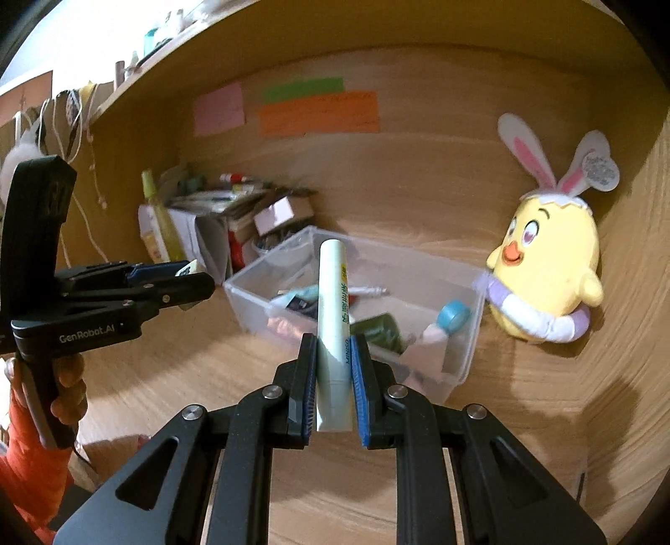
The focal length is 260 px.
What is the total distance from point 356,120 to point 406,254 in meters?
0.21

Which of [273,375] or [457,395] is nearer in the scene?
[457,395]

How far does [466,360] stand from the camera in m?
0.17

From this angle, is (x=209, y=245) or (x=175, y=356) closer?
(x=175, y=356)

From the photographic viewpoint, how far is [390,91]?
0.923ft

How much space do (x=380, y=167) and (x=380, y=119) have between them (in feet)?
0.24

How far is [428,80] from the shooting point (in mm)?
251

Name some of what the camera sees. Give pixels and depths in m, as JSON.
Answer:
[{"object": "dark green bottle", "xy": [377, 331], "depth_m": 0.223}, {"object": "pale green tube", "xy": [333, 319], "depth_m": 0.121}]

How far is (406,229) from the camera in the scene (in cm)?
39.1

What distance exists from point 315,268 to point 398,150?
0.22 meters

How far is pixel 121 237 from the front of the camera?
0.41 metres

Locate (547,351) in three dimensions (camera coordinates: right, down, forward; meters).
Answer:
(0.274, 0.092, 0.230)

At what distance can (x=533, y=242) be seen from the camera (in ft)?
0.67

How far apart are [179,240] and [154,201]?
0.279 ft

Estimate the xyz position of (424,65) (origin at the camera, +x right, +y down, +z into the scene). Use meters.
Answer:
(0.125, -0.282, 0.239)

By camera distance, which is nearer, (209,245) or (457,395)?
(457,395)

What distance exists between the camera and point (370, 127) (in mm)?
324

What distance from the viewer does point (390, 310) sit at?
331 millimetres
